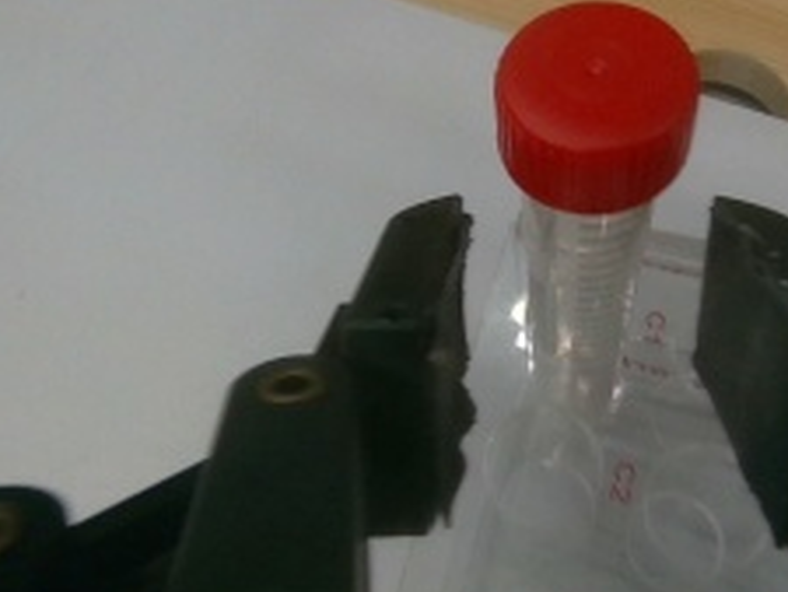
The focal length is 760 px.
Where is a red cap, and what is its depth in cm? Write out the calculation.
Pixel: (597, 71)
Edges: (597, 5), (597, 211)
Size in the image = 211 − 5 = 206 px
Real size ≈ 2.1 cm
Distance from the camera = focal length × real size ÷ size in the image = 760 × 2.1 ÷ 206 = 7.7 cm
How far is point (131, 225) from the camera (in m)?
0.221
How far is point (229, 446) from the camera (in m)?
0.061
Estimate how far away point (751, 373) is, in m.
0.086
